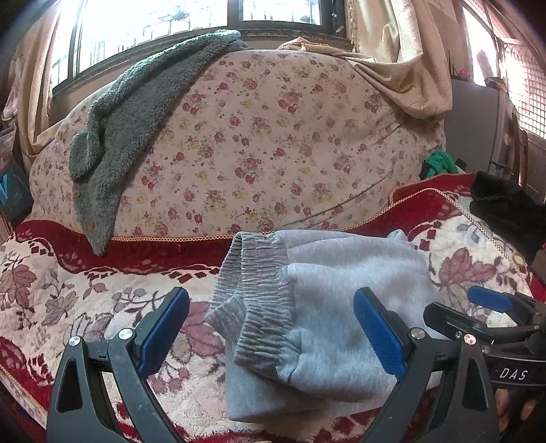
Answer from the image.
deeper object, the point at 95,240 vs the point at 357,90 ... The point at 357,90
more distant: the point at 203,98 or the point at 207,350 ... The point at 203,98
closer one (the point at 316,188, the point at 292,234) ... The point at 292,234
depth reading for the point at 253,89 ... 45.6 cm
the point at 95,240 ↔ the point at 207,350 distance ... 44.3 cm
